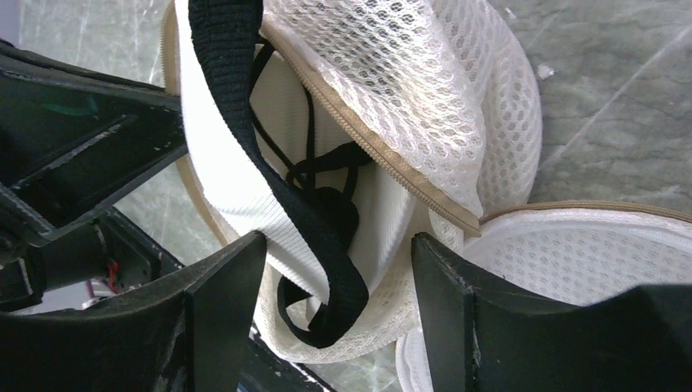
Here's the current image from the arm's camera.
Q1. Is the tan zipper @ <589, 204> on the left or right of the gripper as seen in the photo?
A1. Confirmed: right.

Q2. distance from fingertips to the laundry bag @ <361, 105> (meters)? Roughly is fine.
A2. The gap is 0.07 m.

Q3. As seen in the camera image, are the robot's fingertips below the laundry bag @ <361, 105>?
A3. Yes.

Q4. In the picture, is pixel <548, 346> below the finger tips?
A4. Yes.

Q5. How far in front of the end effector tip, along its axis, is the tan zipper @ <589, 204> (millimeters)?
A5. About 8 mm.

